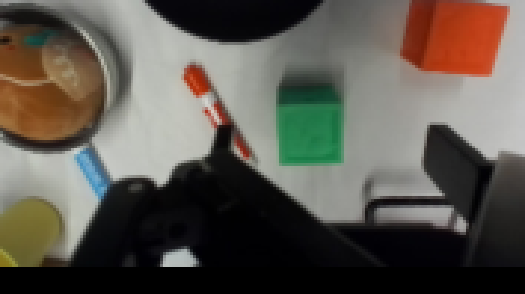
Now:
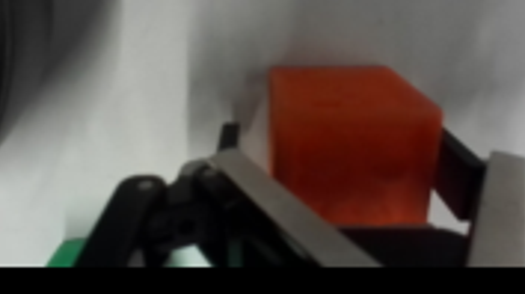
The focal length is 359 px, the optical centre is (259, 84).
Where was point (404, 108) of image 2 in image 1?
[486, 4]
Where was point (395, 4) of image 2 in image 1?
out of view
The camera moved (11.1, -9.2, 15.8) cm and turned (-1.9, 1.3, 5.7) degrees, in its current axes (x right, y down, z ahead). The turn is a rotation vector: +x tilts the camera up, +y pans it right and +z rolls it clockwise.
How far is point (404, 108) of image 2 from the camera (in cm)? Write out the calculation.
In image 1: (486, 4)
Lens distortion: small
Corrected for the turn = (486, 4) rotated by (1.9, -1.3, -5.7) degrees = (467, -29)
Parallax in y = -29 - 108 = -137 px
Pixels from centre = -29 - 84 = -113 px
Depth = (focal length * move down - pixels from centre * move ahead) / parallax = (359 * (-9.2) - (-113) * 15.8) / (-137) = (-3302.8 - (-1785.4)) / (-137) = -1517.4 / (-137) = 11.1 cm
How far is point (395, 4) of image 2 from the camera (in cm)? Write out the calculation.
In image 1: out of view, so can't triangulate
Estimated depth: about 15.0 cm
